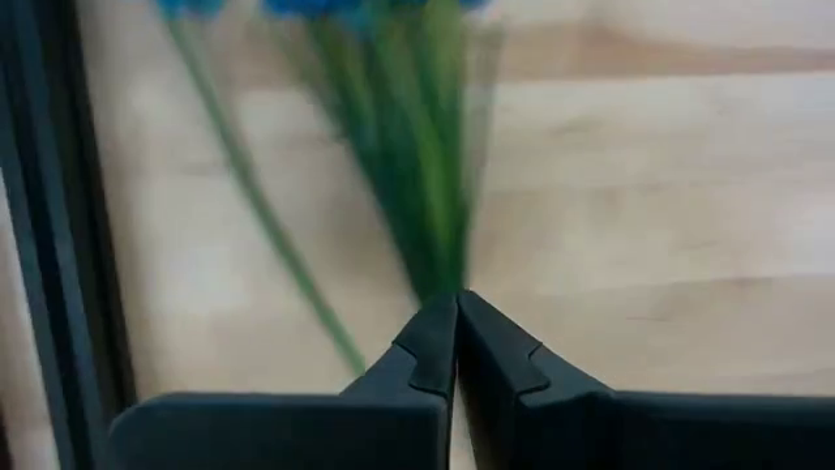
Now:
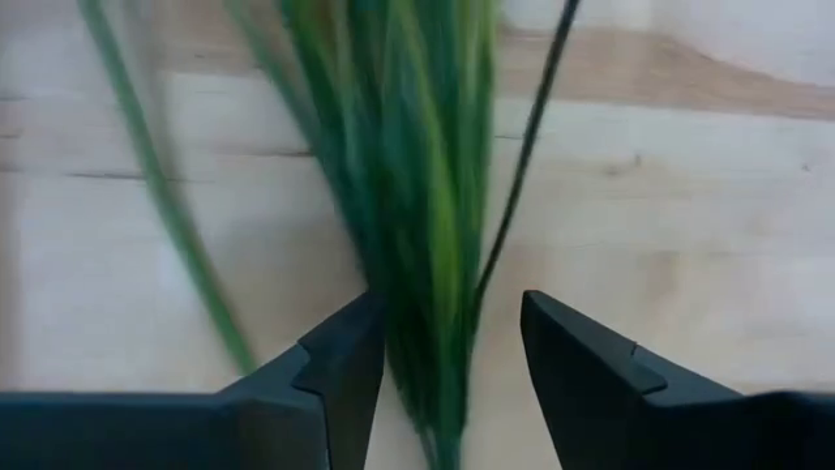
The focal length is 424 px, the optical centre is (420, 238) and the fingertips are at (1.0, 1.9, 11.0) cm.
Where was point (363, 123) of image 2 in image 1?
[377, 115]
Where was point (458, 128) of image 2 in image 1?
[438, 110]
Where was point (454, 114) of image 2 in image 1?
[434, 100]
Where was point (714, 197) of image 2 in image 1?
[646, 142]
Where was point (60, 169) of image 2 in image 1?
[173, 169]
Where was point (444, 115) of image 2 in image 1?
[427, 101]
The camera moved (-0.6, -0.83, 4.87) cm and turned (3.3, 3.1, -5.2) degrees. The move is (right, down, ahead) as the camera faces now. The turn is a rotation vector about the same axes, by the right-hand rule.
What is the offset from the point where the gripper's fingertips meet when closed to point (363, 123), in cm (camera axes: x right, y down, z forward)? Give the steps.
Match in image 1: (377, 115)
Lens distortion: small
With the camera's turn undone = (377, 115) rotated by (-3.3, -3.1, 5.2) degrees = (365, 136)
Parallax in y = 136 − 123 = 13 px
Pixels from centre = 136 − 238 = -102 px
Depth = (focal length × move down − pixels from centre × move ahead) / parallax = (424 × (-0.83) − (-102) × 4.87) / 13 = (-351.92 − (-496.74)) / 13 = 144.82 / 13 = 11.1 cm
Right of the camera = (x − centre x) × depth / focal length = (363 − 420) × 11.1 / 424 = -1.5 cm
Down from the camera = (y − centre y) × depth / focal length = (123 − 238) × 11.1 / 424 = -3.0 cm
From the fingertips = (right, down, depth) − fingertips = (-1.5, -3.0, 11.1) − (1.0, 1.9, 11.0) = (-2.5, -4.9, 0.1) cm
Between the fingers? no
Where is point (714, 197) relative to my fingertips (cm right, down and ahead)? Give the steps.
Match in image 1: (646, 142)
Lens distortion: small
With the camera's turn undone = (646, 142) rotated by (-3.3, -3.1, 5.2) degrees = (622, 189)
Parallax in x = 622 − 714 = -92 px
Pixels from centre = 622 − 420 = 202 px
Depth = (focal length × move right − pixels from centre × move ahead) / parallax = (424 × (-0.6) − 202 × 4.87) / (-92) = (-254.4 − 983.74) / (-92) = -1238.14 / (-92) = 13.5 cm
Right of the camera = (x − centre x) × depth / focal length = (714 − 420) × 13.5 / 424 = 9.4 cm
Down from the camera = (y − centre y) × depth / focal length = (197 − 238) × 13.5 / 424 = -1.3 cm
From the fingertips = (right, down, depth) − fingertips = (9.4, -1.3, 13.5) − (1.0, 1.9, 11.0) = (8.4, -3.2, 2.5) cm
Between the fingers? no
